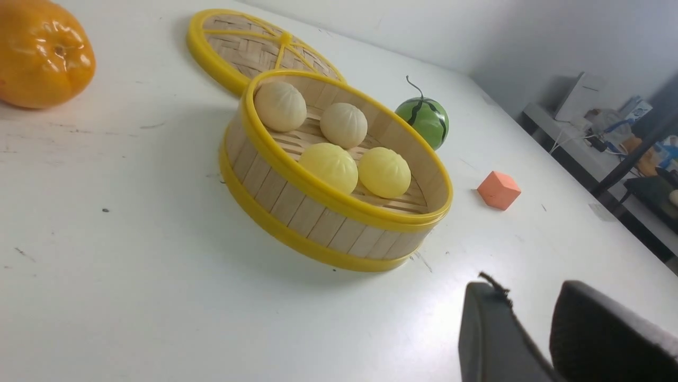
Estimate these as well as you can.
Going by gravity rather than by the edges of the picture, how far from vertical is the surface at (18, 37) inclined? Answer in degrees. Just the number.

40

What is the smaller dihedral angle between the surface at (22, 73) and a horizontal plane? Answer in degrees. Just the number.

85

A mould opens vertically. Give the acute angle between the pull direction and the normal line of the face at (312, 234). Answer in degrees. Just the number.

90

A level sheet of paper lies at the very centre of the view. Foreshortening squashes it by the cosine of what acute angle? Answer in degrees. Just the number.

59

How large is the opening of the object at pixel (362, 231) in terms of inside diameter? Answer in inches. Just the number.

8

